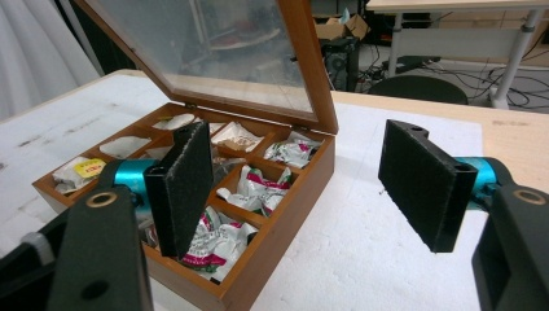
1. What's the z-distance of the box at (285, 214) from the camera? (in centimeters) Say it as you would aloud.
Twenty-three centimetres
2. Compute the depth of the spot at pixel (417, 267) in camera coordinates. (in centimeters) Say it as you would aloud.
Twenty-three centimetres
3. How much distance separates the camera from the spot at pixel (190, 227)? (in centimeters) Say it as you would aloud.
Nine centimetres
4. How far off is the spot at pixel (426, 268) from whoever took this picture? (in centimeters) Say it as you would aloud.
Twenty-three centimetres
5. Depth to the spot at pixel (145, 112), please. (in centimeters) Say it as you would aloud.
Fifty-two centimetres
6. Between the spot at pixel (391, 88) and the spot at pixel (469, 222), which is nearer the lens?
The spot at pixel (469, 222)
